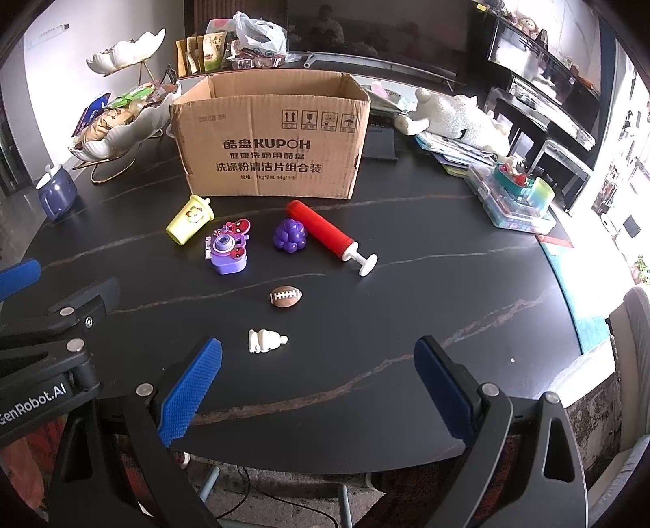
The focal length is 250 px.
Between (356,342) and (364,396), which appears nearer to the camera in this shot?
(364,396)

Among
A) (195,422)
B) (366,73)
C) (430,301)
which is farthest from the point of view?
(366,73)

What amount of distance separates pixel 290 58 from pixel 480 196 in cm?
146.3

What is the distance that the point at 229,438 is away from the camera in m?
0.168

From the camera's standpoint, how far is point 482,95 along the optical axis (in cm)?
103.0

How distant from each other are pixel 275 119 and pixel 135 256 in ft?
0.811

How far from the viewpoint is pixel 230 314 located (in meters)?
0.237

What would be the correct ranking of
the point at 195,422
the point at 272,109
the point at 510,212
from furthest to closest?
the point at 510,212 > the point at 272,109 > the point at 195,422

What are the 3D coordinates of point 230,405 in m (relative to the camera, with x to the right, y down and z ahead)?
(-0.078, 0.125, 0.186)

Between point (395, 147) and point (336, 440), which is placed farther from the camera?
point (395, 147)

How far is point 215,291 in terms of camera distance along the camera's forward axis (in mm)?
250

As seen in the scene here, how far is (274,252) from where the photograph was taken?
284mm

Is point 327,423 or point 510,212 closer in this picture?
point 327,423

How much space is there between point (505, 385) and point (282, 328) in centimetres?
26.2

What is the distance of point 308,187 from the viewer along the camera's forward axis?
1.069 ft

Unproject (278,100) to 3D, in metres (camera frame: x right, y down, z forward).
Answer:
(-0.042, -0.172, 0.218)

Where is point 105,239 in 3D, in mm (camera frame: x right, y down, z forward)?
(-327, -39, 276)

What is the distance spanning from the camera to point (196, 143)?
252mm

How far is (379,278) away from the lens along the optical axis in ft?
0.900

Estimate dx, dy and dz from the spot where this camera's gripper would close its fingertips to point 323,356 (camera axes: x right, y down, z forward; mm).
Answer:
(3, 49, 91)

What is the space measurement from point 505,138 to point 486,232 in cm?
32.4

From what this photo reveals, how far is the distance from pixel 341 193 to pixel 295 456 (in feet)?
1.037

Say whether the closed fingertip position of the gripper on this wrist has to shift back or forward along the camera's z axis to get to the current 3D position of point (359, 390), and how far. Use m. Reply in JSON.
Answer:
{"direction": "forward", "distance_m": 0.074}

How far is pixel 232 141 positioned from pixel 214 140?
23 mm

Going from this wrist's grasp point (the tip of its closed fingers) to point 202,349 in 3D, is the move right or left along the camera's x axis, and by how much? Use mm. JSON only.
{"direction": "left", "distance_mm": 49}

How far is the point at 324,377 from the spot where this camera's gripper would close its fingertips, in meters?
0.103

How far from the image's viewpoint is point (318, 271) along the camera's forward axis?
0.899ft
